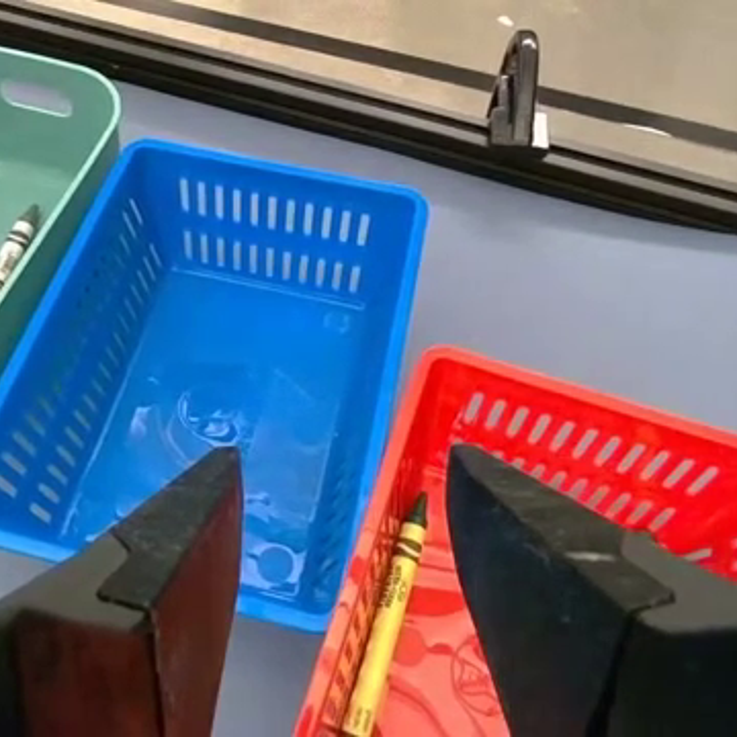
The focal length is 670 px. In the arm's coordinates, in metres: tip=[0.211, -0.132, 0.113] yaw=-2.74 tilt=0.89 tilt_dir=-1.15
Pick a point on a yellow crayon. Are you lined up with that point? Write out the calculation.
Yellow crayon: pixel (383, 613)
Spot straight below the gripper: (339, 575)
Offset right in the image ≈ 0.016 m
Offset up in the image ≈ -0.001 m
Image right, in the arm's axes = (cos(yaw), sin(yaw)) = (cos(-2.74), sin(-2.74)) = (-0.920, -0.391)
Image up, in the arm's axes = (-sin(yaw), cos(yaw)) = (0.391, -0.920)
Move = offset right · image right + offset up · image up = 0.016 · (-0.920, -0.391) + (-0.001) · (0.391, -0.920) = (-0.015, -0.005) m
Target = tip + move = (0.211, -0.132) + (-0.015, -0.005) = (0.196, -0.137) m
Distance to move = √((-0.015)² + (-0.005)²) = 0.016 m
Lined up (within 0.02 m)? 0.016 < 0.02, so yes
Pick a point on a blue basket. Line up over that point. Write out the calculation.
Blue basket: pixel (230, 351)
Spot straight below the gripper: (339, 575)
Offset right in the image ≈ -0.037 m
Offset up in the image ≈ 0.099 m
Image right, in the arm's axes = (cos(yaw), sin(yaw)) = (cos(-2.74), sin(-2.74)) = (-0.920, -0.391)
Image up, in the arm's axes = (-sin(yaw), cos(yaw)) = (0.391, -0.920)
Move = offset right · image right + offset up · image up = -0.037 · (-0.920, -0.391) + 0.099 · (0.391, -0.920) = (0.073, -0.077) m
Target = tip + move = (0.211, -0.132) + (0.073, -0.077) = (0.284, -0.209) m
Distance to move = √(0.073² + (-0.077)²) = 0.106 m
Lined up already (within 0.02 m)? 0.106 ≥ 0.02, so no
